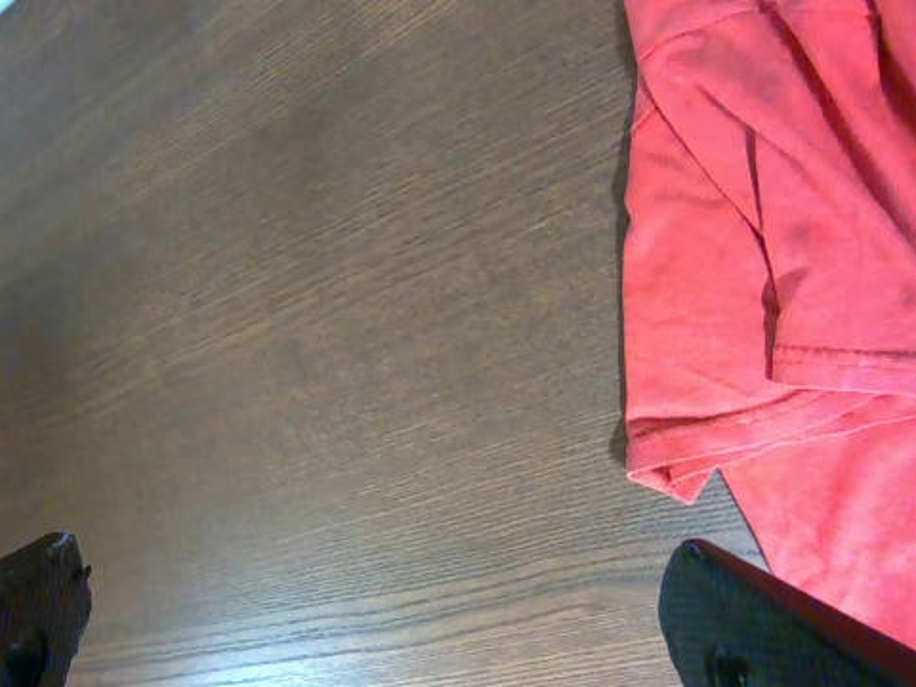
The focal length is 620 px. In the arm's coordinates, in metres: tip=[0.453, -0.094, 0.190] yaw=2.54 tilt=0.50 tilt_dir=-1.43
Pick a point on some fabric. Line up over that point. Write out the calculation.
Fabric: pixel (806, 287)
Where the gripper would land: (528, 394)
Offset right in the image ≈ 0.102 m
Offset up in the image ≈ 0.048 m
Image right, in the arm's axes = (cos(yaw), sin(yaw)) = (cos(2.54), sin(2.54)) = (-0.824, 0.566)
Image up, in the arm's axes = (-sin(yaw), cos(yaw)) = (-0.566, -0.824)
Move = offset right × image right + offset up × image up = 0.102 × (-0.824, 0.566) + 0.048 × (-0.566, -0.824) = (-0.111, 0.018) m
Goal = tip + move = (0.453, -0.094) + (-0.111, 0.018) = (0.342, -0.076) m
Distance to move = √((-0.111)² + 0.018²) = 0.112 m
Lined up already (within 0.02 m)? 0.112 ≥ 0.02, so no
